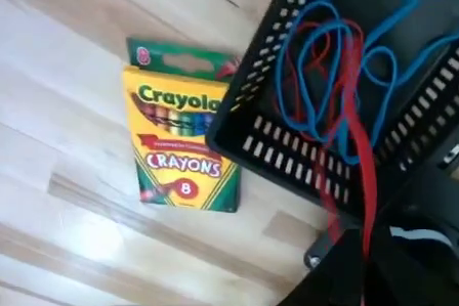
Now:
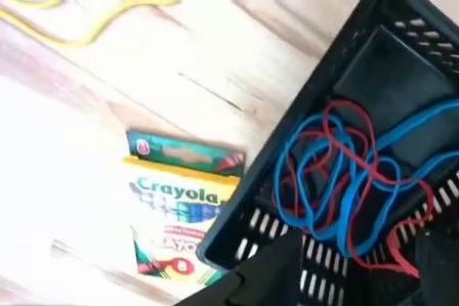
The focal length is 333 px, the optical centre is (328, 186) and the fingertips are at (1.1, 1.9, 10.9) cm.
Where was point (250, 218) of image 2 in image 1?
[253, 122]
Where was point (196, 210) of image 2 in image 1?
[199, 120]
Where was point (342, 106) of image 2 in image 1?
out of view
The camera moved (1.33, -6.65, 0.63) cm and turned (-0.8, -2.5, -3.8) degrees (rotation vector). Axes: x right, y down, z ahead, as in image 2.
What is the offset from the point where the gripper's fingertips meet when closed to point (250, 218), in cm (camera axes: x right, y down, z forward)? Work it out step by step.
Match in image 1: (253, 122)
Lens distortion: small
With the camera's turn undone = (253, 122) rotated by (0.8, 2.5, 3.8) degrees = (272, 113)
Shift in y = 113 - 218 = -105 px
Pixels from centre = 113 - 186 = -73 px
Depth = (focal length * move down - pixels from centre * move ahead) / shift = (333 * (-6.65) - (-73) * 0.63) / (-105) = (-2214.45 - (-45.99)) / (-105) = -2168.46 / (-105) = 20.7 cm
Right of the camera = (x - centre x) * depth / focal length = (250 - 328) * 20.7 / 333 = -4.8 cm
Down from the camera = (y - centre y) * depth / focal length = (218 - 186) * 20.7 / 333 = 2.0 cm
From the fingertips = (right, down, depth) - fingertips = (-4.8, 2.0, 20.7) - (1.1, 1.9, 10.9) = (-5.9, 0.1, 9.8) cm
Between the fingers? no
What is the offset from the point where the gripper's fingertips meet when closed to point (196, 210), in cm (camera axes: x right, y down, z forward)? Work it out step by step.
Match in image 1: (199, 120)
Lens distortion: small
With the camera's turn undone = (199, 120) rotated by (0.8, 2.5, 3.8) degrees = (220, 108)
Shift in y = 108 - 210 = -102 px
Pixels from centre = 108 - 186 = -78 px
Depth = (focal length * move down - pixels from centre * move ahead) / shift = (333 * (-6.65) - (-78) * 0.63) / (-102) = (-2214.45 - (-49.14)) / (-102) = -2165.31 / (-102) = 21.2 cm
Right of the camera = (x - centre x) * depth / focal length = (196 - 328) * 21.2 / 333 = -8.4 cm
Down from the camera = (y - centre y) * depth / focal length = (210 - 186) * 21.2 / 333 = 1.5 cm
From the fingertips = (right, down, depth) - fingertips = (-8.4, 1.5, 21.2) - (1.1, 1.9, 10.9) = (-9.5, -0.4, 10.3) cm
Between the fingers? no
